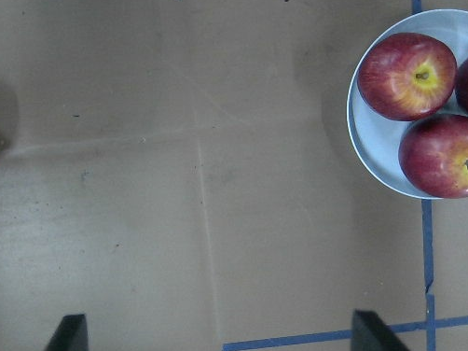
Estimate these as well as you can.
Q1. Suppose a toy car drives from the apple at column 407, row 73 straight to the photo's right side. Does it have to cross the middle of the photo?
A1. No.

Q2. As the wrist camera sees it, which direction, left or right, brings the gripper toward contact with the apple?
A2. Right.

